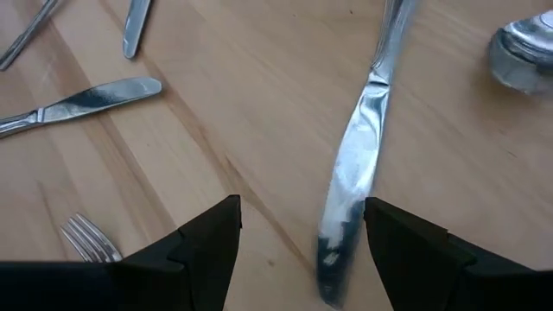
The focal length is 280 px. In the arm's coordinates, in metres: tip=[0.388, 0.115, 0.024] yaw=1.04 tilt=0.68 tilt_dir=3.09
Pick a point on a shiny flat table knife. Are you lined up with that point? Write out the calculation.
Shiny flat table knife: pixel (354, 180)
Going straight down, the gripper lands at: (320, 208)
Offset right in the image ~ 0.017 m
Offset up in the image ~ 0.013 m
Image right, in the arm's axes = (cos(yaw), sin(yaw)) = (cos(1.04), sin(1.04)) = (0.506, 0.862)
Image up, in the arm's axes = (-sin(yaw), cos(yaw)) = (-0.862, 0.506)
Move = offset right * image right + offset up * image up = 0.017 * (0.506, 0.862) + 0.013 * (-0.862, 0.506) = (-0.003, 0.021) m
New position = tip + move = (0.388, 0.115) + (-0.003, 0.021) = (0.385, 0.136) m
Distance to move = sqrt((-0.003)**2 + 0.021**2) = 0.021 m
Lined up (within 0.02 m)? 0.021 >= 0.02, so no
